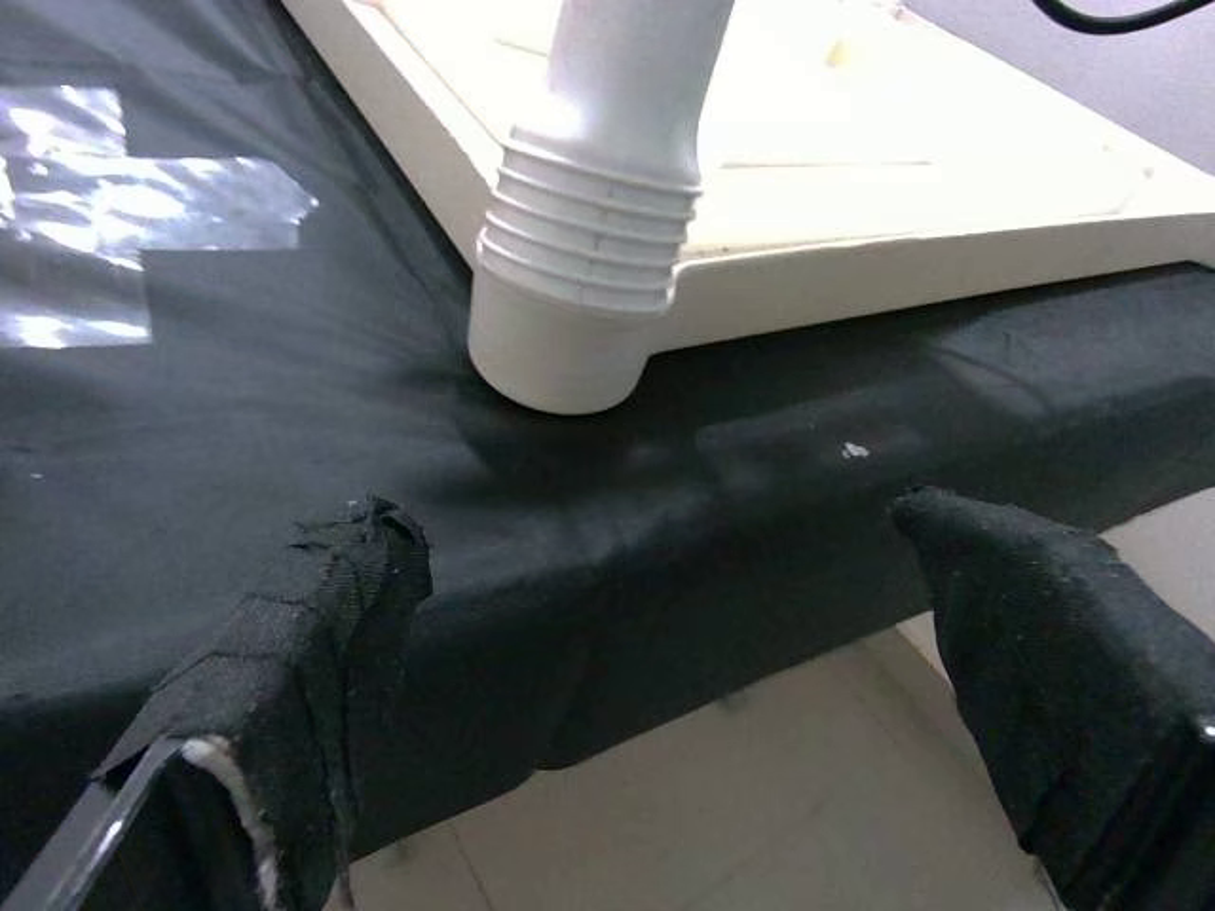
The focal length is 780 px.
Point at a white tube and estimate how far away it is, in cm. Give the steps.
Pixel: (589, 217)
Edge pixels: (502, 171), (689, 219)
Size in pixels = sqrt((689 - 502)^2 + (219 - 171)^2) = 193 px
Real size: about 4.7 cm
Distance = focal length * real size / size in pixels = 780 * 4.7 / 193 = 19.0 cm
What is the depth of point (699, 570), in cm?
21.3
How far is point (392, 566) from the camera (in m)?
0.09
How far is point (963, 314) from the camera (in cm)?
33.8
